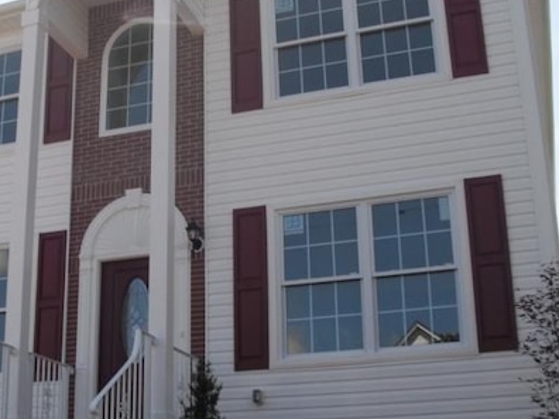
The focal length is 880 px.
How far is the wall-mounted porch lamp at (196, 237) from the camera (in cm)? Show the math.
Opposite edges: (191, 221), (199, 253)
Actual size ≈ 39.4 cm
Size in pixels = √((199 − 191)² + (253 − 221)²) = 33 px
Depth = focal length × actual size / size in pixels = 880 × 39.4 / 33 = 1050.7 cm
